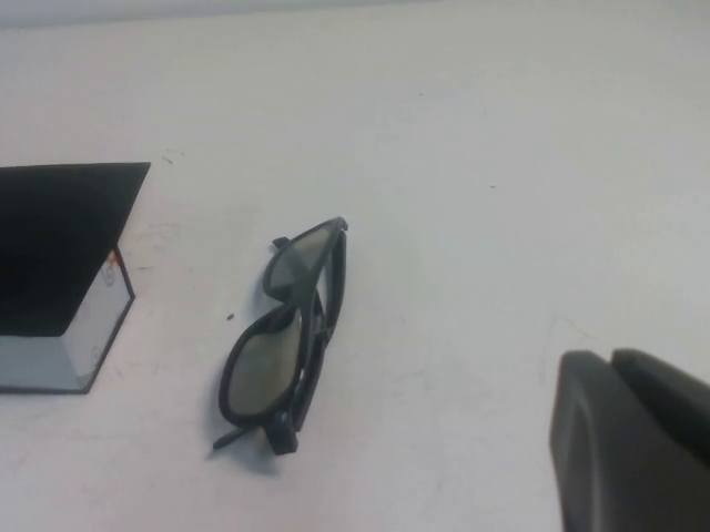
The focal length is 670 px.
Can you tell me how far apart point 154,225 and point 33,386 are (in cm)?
14.2

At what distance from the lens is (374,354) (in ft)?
1.04

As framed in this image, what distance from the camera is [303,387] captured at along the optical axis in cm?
29.5

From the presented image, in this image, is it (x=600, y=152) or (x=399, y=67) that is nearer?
(x=600, y=152)

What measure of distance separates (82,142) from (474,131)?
0.29 metres

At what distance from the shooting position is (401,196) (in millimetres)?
425

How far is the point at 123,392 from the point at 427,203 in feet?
0.69

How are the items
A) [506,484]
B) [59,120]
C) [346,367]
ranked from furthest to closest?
1. [59,120]
2. [346,367]
3. [506,484]

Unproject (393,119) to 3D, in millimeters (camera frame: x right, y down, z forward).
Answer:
(31, -123, 512)

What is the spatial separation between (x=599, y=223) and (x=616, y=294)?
0.06 metres

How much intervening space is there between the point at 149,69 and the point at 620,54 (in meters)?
0.41

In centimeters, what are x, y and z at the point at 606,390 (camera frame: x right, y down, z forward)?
(3.7, 1.6, 9.9)

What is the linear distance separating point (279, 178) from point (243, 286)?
0.373 ft

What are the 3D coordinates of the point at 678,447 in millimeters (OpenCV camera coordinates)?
(40, 21, 85)

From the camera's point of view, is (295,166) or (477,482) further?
(295,166)

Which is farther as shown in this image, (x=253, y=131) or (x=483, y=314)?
(x=253, y=131)

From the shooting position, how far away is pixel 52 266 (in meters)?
0.32

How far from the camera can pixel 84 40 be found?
69.4 centimetres

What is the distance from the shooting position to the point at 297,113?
20.95 inches

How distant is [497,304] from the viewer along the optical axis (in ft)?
1.10

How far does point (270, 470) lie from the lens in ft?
0.89

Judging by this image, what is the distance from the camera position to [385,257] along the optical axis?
0.38 metres

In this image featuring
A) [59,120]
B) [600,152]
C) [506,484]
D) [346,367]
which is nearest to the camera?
[506,484]
